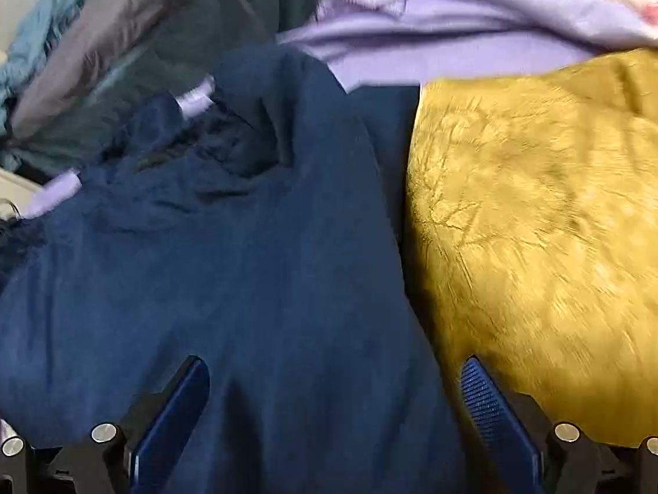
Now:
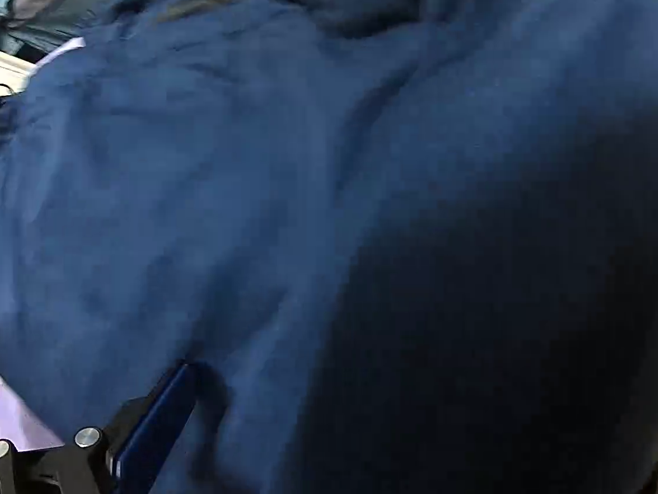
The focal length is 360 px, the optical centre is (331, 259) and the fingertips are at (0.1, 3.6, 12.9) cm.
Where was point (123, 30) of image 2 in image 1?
[112, 172]
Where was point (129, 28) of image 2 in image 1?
[117, 170]
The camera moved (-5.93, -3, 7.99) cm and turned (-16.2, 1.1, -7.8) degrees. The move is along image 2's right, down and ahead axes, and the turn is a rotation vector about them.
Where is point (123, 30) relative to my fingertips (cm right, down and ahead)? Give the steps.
In image 1: (112, 172)
Lens distortion: too large to triangulate
Estimated depth ≈ 19.4 cm
Right of the camera ≈ -15.6 cm
Down from the camera ≈ -17.2 cm
From the fingertips = (right, down, depth) − fingertips = (-15.6, -17.2, 19.4) − (0.1, 3.6, 12.9) = (-15.7, -20.8, 6.5) cm
Between the fingers? no
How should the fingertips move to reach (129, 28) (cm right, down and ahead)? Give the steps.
In image 1: (117, 170)
Lens distortion: too large to triangulate
Estimated depth ≈ 19.4 cm
Right of the camera ≈ -15.0 cm
Down from the camera ≈ -17.2 cm
From the fingertips = (right, down, depth) − fingertips = (-15.0, -17.2, 19.4) − (0.1, 3.6, 12.9) = (-15.1, -20.8, 6.5) cm
Between the fingers? no
